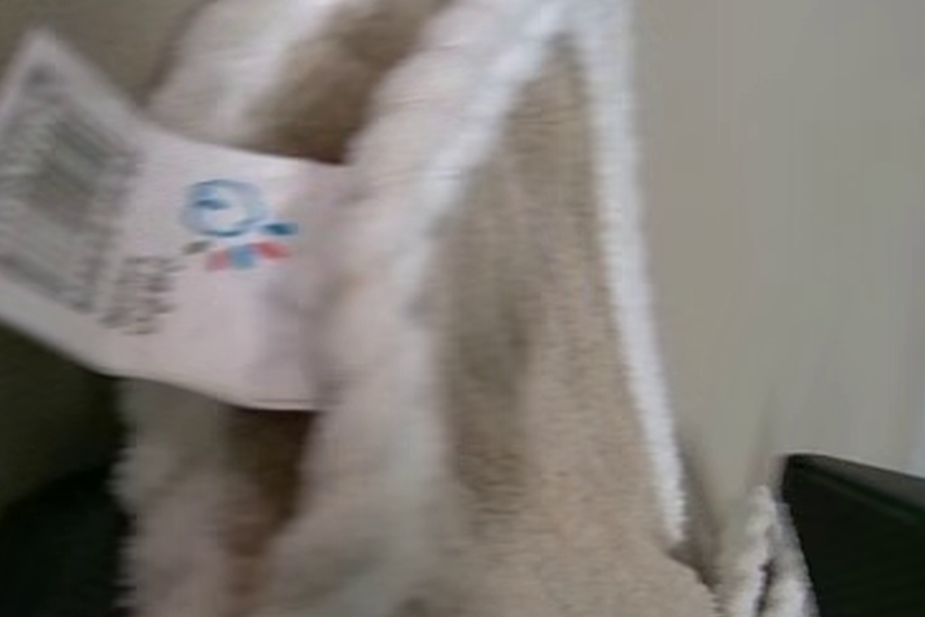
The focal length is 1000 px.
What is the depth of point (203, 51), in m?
0.088
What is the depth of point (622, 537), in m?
0.163
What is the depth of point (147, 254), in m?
0.082
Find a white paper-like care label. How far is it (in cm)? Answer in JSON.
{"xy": [145, 251], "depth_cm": 8.2}
